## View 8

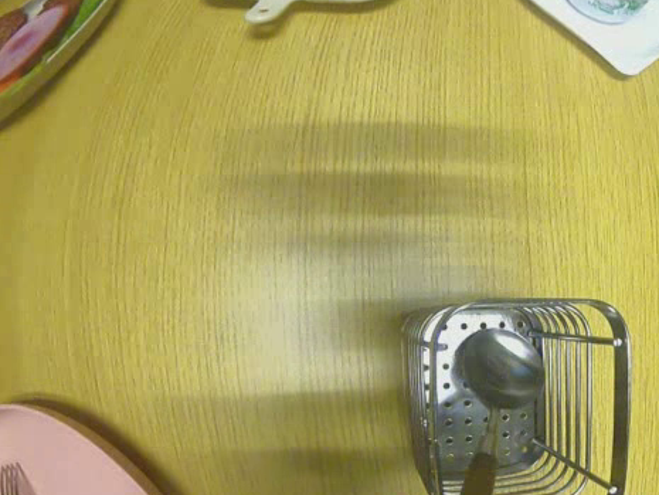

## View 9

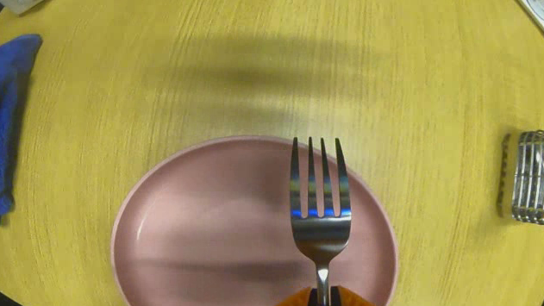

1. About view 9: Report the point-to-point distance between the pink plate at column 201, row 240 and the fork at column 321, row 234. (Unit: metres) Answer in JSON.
{"answer_m": 0.108}
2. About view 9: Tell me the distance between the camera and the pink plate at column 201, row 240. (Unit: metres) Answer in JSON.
{"answer_m": 0.194}
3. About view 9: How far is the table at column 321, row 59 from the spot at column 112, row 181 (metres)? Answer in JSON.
{"answer_m": 0.201}
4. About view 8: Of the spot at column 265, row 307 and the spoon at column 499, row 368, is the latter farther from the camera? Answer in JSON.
{"answer": false}
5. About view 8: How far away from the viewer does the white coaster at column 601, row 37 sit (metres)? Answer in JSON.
{"answer_m": 0.278}
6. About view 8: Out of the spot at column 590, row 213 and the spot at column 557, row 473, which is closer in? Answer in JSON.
{"answer": "spot at column 557, row 473"}
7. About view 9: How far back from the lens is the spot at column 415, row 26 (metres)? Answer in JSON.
{"answer_m": 0.226}
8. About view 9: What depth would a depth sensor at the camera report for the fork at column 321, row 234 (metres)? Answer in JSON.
{"answer_m": 0.122}
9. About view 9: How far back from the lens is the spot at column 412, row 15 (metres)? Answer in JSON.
{"answer_m": 0.227}
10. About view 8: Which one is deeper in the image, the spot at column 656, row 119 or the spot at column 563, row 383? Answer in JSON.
{"answer": "spot at column 656, row 119"}
